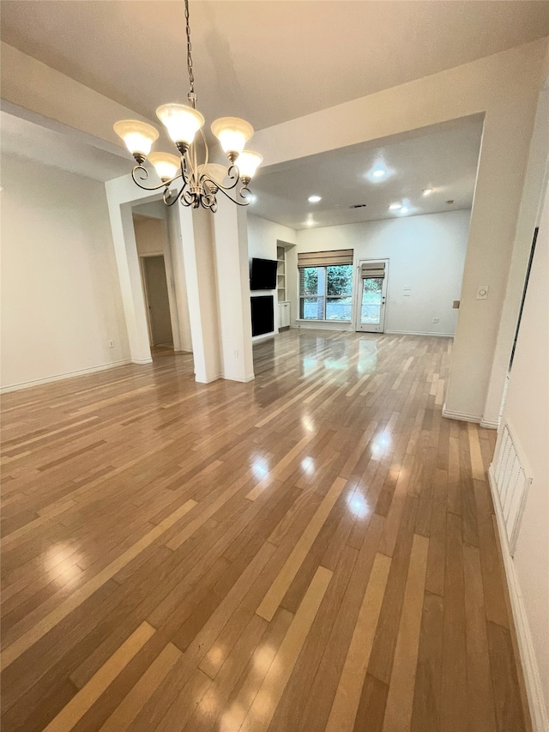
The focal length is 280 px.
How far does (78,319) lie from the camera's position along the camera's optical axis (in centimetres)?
464

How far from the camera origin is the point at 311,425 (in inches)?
112

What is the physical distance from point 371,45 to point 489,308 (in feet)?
7.60

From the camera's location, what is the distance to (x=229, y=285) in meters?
3.92

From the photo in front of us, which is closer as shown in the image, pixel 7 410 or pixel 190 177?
pixel 190 177

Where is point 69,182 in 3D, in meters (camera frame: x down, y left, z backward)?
(-2.85, 3.18, -4.27)

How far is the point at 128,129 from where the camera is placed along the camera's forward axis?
1.71 metres

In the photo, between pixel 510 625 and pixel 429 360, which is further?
pixel 429 360

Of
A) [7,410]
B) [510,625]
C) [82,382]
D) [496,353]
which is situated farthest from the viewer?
[82,382]

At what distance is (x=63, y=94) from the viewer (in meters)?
2.39

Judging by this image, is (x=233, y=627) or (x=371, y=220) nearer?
(x=233, y=627)

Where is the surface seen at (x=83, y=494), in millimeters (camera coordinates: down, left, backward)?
(904, 1342, -1935)

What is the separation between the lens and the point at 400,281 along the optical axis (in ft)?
25.5

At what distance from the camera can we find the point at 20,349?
4.01m

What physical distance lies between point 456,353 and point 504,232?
3.66 feet

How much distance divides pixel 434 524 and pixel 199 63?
12.3 feet

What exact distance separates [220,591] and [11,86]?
12.4ft

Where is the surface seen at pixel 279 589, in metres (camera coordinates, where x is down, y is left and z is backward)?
(1.05, -0.02, -1.30)

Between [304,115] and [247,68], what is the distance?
81cm

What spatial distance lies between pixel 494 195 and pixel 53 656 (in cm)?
400

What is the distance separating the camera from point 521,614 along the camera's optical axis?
1.12 meters

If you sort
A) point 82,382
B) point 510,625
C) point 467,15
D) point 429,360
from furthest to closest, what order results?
point 429,360
point 82,382
point 467,15
point 510,625

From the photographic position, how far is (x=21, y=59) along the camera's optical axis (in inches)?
84.4
